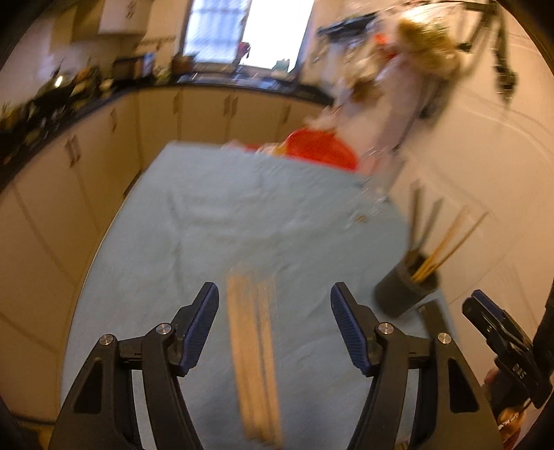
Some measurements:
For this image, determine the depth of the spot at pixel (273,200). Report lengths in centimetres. I'd say 45.2 cm.
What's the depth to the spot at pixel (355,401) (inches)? 7.9 in, roughly.
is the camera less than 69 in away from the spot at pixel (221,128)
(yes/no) yes
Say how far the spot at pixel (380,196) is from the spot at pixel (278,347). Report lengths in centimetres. That's roughly 51.3 cm.
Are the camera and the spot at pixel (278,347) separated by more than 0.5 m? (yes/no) no
